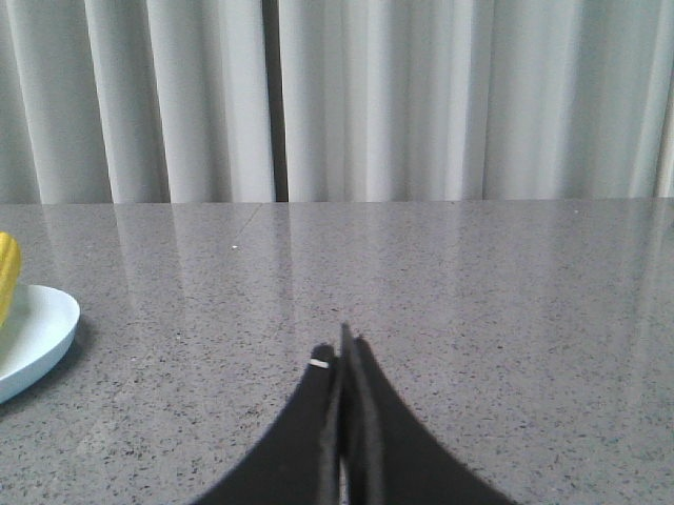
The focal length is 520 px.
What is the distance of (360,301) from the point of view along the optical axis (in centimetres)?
42.5

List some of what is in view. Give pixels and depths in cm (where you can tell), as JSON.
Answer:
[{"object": "corn", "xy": [7, 270]}, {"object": "plate", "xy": [38, 332], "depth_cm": 37.5}]

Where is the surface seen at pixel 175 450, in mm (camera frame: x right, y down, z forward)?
(-79, 105, 261)

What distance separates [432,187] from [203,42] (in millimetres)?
380

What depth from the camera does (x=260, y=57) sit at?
0.708 meters

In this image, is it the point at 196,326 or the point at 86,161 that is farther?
the point at 86,161

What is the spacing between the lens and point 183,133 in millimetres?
748

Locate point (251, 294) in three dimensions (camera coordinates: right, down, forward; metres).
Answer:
(-0.071, 0.046, 0.444)

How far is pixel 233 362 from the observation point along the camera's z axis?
1.109ft

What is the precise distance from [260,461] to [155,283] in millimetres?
429

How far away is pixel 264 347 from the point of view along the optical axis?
0.355 meters

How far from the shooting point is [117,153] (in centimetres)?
74.8

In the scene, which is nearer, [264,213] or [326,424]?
[326,424]

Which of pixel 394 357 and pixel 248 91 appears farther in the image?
pixel 248 91

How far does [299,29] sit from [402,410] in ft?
2.222

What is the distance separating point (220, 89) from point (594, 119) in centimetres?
52.1

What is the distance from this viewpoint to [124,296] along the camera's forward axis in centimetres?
44.5

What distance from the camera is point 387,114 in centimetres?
69.6
